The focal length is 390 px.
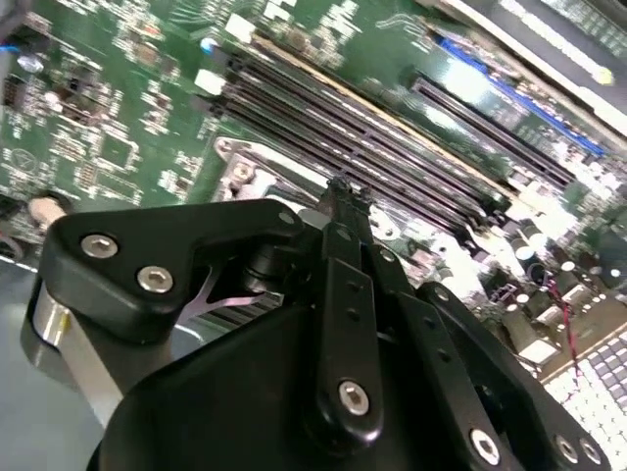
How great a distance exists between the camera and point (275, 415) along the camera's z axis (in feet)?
0.203

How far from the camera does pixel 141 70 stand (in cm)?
16.6

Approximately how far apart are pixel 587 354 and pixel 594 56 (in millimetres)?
167

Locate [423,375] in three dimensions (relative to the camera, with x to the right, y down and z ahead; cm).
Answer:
(2.2, 2.8, 7.6)

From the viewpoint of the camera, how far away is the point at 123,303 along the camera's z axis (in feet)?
0.216

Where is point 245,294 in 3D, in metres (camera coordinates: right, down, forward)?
(-0.018, 0.017, 0.107)

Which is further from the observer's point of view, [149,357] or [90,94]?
[90,94]

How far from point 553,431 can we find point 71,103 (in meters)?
0.199

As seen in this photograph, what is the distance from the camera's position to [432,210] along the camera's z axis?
0.647 ft

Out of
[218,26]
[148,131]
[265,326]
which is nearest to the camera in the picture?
[265,326]

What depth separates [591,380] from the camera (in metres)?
0.194

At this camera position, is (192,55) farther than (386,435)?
Yes

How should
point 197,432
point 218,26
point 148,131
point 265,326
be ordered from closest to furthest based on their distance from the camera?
point 197,432 < point 265,326 < point 218,26 < point 148,131

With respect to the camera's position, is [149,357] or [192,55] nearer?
[149,357]

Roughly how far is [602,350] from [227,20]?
0.235 metres

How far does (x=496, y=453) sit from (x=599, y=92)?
0.091 meters

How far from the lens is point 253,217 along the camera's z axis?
10.5cm

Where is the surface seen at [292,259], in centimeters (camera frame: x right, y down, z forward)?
(-0.5, 0.7, 10.8)

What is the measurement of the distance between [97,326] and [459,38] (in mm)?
116

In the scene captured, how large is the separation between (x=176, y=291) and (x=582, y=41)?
10.9cm

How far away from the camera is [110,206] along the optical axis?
204mm

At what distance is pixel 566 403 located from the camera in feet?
0.656

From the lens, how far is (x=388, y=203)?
0.195 m
